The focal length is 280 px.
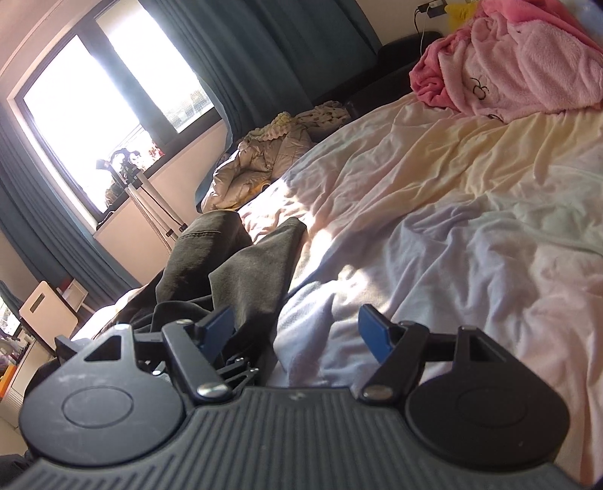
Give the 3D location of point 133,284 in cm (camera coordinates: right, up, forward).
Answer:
(-118.3, -30.1, 180.5)

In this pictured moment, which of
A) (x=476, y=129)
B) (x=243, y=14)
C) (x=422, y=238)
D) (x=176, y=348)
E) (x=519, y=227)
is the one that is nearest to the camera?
(x=176, y=348)

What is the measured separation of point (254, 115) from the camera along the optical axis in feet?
5.037

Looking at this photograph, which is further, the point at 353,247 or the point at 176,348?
the point at 353,247

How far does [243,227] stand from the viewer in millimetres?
555

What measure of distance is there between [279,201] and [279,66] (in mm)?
1309

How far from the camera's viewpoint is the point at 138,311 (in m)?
0.534

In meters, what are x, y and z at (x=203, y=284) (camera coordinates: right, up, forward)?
(-0.143, -0.065, 0.424)

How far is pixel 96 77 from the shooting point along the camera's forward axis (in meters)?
1.373

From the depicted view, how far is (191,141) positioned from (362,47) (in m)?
1.306

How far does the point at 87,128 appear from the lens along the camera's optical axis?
1.525 m

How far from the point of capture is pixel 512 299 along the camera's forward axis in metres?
0.177

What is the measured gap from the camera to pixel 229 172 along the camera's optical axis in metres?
1.244

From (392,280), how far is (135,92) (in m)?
1.988

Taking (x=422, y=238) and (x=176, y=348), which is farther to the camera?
(x=422, y=238)

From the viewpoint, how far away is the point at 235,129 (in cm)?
150.7

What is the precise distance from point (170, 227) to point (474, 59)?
5.459ft

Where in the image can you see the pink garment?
[528, 72]
